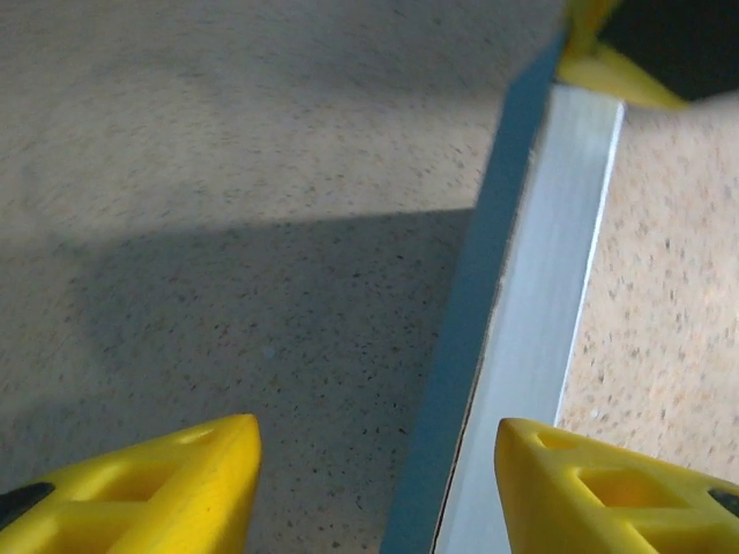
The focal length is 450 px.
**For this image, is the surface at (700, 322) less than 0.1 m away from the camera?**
No

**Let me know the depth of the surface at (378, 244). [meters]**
~0.286 m

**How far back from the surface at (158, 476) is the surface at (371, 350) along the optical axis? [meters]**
~0.202 m

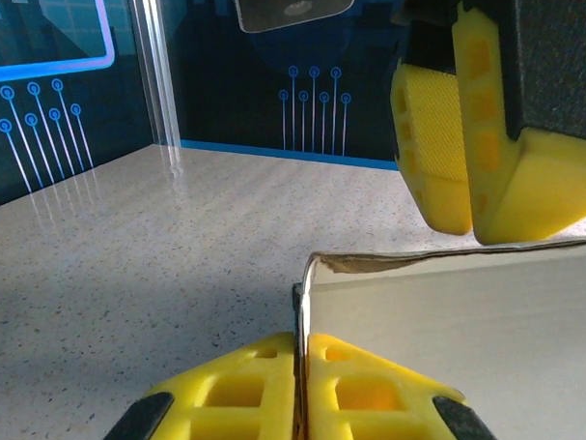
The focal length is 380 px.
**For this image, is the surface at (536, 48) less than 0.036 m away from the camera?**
No

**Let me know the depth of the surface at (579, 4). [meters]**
~0.075 m

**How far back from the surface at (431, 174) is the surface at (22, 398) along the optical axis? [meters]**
~0.092 m

